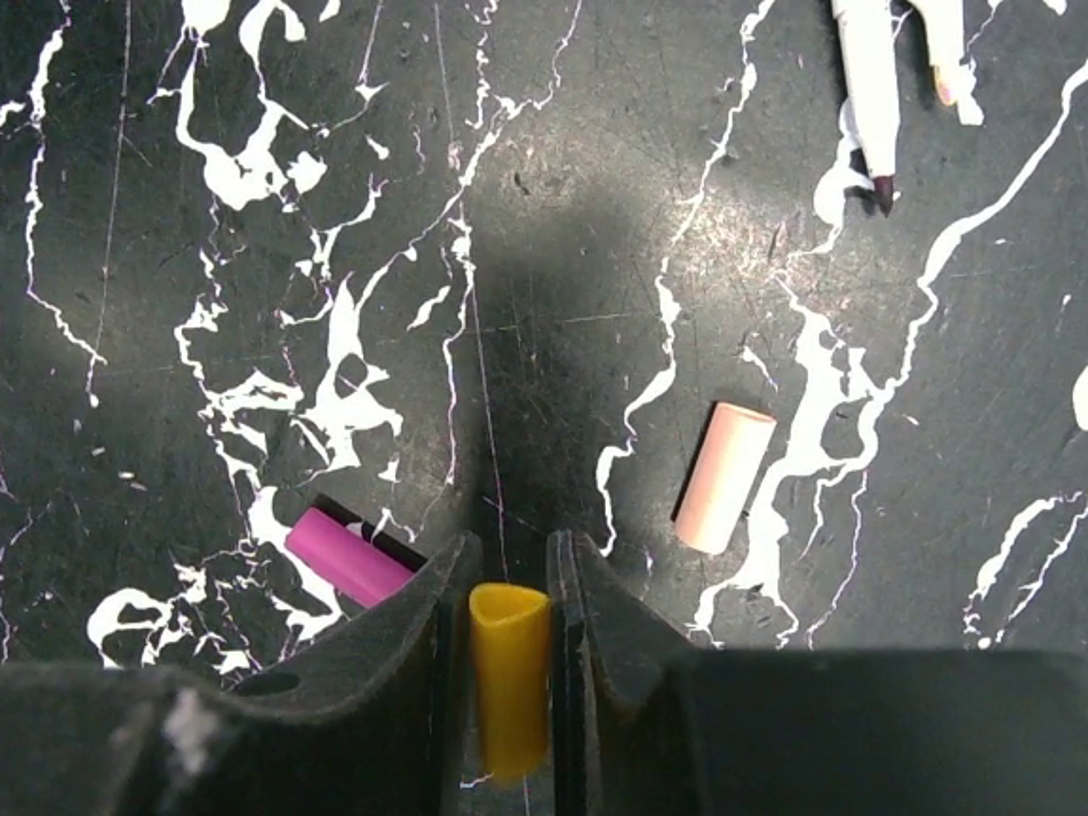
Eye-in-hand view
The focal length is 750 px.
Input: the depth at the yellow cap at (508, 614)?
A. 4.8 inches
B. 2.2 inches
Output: A
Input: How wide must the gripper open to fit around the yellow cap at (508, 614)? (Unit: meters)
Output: 0.011 meters
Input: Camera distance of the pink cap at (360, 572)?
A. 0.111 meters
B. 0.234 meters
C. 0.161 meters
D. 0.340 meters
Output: C
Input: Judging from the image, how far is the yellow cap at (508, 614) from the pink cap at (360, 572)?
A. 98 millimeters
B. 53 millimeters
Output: B
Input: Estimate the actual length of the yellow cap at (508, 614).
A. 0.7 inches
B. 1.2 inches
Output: B
